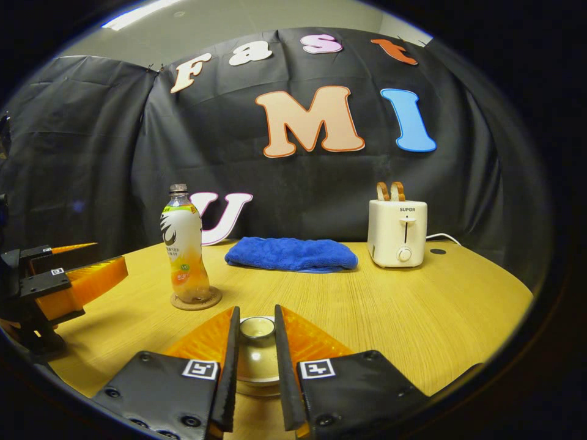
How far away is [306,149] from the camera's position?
2.270 feet

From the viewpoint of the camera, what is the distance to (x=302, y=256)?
479mm

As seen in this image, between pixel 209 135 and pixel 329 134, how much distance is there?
0.535m

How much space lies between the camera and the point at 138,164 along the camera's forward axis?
83.8 centimetres

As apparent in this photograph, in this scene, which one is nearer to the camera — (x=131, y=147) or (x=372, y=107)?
(x=372, y=107)

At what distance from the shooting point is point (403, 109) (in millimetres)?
555

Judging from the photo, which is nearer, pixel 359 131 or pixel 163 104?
pixel 359 131

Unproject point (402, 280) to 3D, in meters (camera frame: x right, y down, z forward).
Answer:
(0.236, 0.139, 0.353)

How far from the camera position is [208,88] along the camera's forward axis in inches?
28.96

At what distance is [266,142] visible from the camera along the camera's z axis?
0.721 meters

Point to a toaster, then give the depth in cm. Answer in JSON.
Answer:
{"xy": [397, 231], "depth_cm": 39.9}

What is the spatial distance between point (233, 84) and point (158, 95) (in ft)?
1.950

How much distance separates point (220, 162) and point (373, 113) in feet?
2.232

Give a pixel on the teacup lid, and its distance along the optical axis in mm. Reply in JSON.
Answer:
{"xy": [257, 351], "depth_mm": 98}

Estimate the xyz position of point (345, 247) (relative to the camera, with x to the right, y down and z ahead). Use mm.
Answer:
(138, 81, 501)

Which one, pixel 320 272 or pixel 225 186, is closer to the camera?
pixel 320 272

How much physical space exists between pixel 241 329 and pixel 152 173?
3.663ft

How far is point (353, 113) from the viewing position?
2.042 feet

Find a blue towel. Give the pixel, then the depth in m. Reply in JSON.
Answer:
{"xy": [291, 253], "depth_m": 0.489}

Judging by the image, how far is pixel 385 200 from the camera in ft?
1.558
